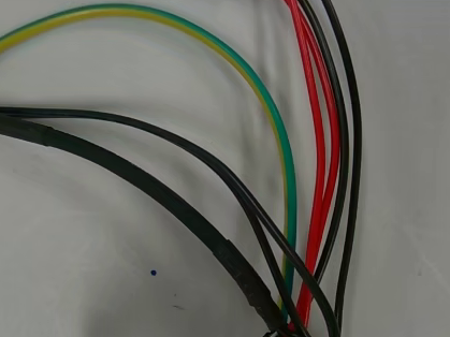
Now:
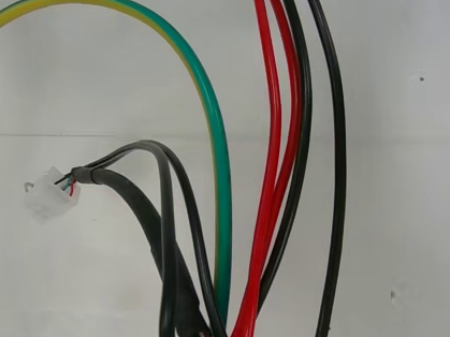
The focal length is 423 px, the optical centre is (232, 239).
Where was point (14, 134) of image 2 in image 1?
out of view
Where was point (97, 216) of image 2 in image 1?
out of view
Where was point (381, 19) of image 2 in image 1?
out of view
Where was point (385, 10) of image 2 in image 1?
out of view
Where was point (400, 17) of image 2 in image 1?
out of view
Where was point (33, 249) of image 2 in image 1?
out of view
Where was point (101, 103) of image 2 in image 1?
out of view
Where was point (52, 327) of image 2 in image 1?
out of view
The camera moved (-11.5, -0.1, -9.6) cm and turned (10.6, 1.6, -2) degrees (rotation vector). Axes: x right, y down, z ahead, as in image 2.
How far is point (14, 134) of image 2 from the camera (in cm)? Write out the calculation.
Same point in image 1: out of view, so can't triangulate
Depth by eye ≈ 22.4 cm
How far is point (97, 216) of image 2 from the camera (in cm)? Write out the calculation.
Same point in image 1: out of view, so can't triangulate
Depth by eye ≈ 22.0 cm
